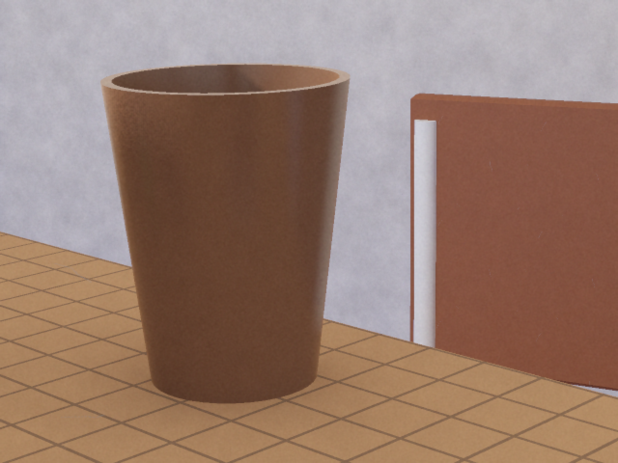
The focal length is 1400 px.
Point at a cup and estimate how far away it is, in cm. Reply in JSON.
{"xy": [229, 220], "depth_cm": 36.7}
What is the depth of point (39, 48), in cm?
280.1
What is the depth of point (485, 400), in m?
0.384
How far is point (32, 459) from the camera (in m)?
0.349
